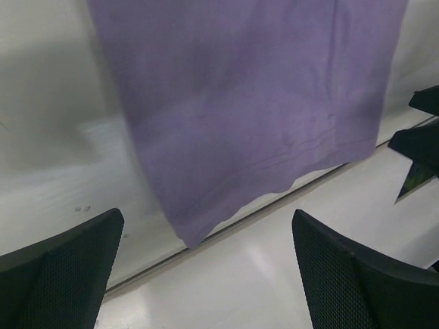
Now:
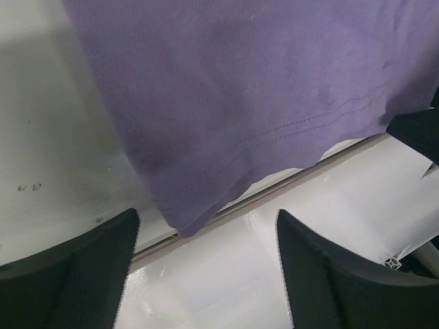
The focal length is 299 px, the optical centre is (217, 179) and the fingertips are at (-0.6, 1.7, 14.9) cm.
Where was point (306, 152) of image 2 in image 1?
[279, 179]
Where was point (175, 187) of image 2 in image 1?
[181, 209]
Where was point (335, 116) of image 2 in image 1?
[297, 153]
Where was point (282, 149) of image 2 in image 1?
[261, 178]
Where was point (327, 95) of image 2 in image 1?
[288, 139]
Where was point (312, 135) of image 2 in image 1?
[282, 166]
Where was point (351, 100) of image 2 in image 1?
[307, 141]
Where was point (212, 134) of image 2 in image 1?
[207, 169]
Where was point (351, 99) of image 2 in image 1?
[307, 140]
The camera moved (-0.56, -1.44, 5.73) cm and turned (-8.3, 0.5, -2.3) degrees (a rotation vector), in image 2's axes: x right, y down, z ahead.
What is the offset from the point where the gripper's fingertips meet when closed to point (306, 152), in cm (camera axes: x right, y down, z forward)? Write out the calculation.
In image 1: (279, 179)
Lens distortion: small
Without the rotation = (279, 179) rotated by (8.3, -0.5, 2.3) degrees = (278, 138)
Disparity in x = 278 - 306 = -28 px
Pixels from centre = 278 - 217 = 61 px
Depth = (focal length * move right - pixels from centre * move ahead) / disparity = (299 * (-0.56) - 61 * 5.73) / (-28) = (-167.44 - 349.53) / (-28) = -516.97 / (-28) = 18.5 cm
Right of the camera = (x - centre x) * depth / focal length = (306 - 217) * 18.5 / 299 = 5.5 cm
Down from the camera = (y - centre y) * depth / focal length = (152 - 179) * 18.5 / 299 = -1.7 cm
From the fingertips = (right, down, depth) - fingertips = (5.5, -1.7, 18.5) - (-0.6, 1.7, 14.9) = (6.1, -3.4, 3.6) cm
Would the fingertips close on that exact spot? no
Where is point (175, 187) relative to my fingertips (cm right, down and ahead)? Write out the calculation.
In image 1: (181, 209)
Lens distortion: small
Without the rotation = (181, 209) rotated by (8.3, -0.5, 2.3) degrees = (178, 164)
Disparity in y = 164 - 187 = -23 px
Pixels from centre = 164 - 179 = -15 px
Depth = (focal length * move down - pixels from centre * move ahead) / disparity = (299 * (-1.44) - (-15) * 5.73) / (-23) = (-430.56 - (-85.95)) / (-23) = -344.61 / (-23) = 15.0 cm
Right of the camera = (x - centre x) * depth / focal length = (175 - 217) * 15.0 / 299 = -2.1 cm
Down from the camera = (y - centre y) * depth / focal length = (187 - 179) * 15.0 / 299 = 0.4 cm
From the fingertips = (right, down, depth) - fingertips = (-2.1, 0.4, 15.0) - (-0.6, 1.7, 14.9) = (-1.5, -1.3, 0.1) cm
Would the fingertips close on that exact spot? maybe
